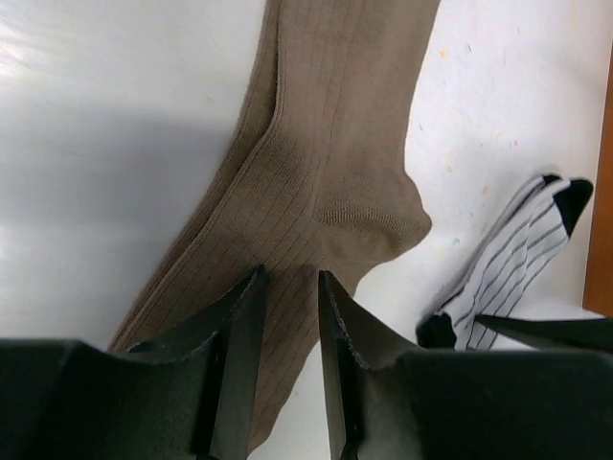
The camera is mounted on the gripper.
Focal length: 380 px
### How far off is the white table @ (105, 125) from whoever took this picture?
11.0 cm.

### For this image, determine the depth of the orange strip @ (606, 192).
34.4 cm.

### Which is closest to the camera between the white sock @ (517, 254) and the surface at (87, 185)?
The surface at (87, 185).

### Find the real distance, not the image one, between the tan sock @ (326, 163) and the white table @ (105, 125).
8.1 cm.

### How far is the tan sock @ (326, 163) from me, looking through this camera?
15.4 cm.

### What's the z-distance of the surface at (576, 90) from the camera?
28.0 cm.

